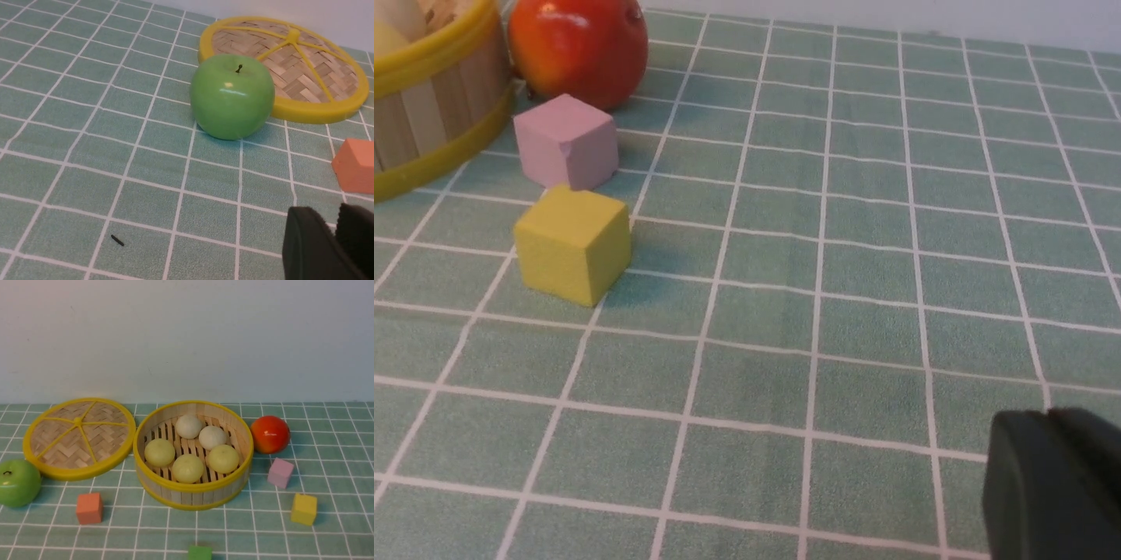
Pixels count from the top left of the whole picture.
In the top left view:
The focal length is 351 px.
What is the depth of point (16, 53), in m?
0.368
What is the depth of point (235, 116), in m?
0.301
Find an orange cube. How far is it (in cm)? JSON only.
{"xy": [363, 166], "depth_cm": 30.3}
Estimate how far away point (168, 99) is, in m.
0.365
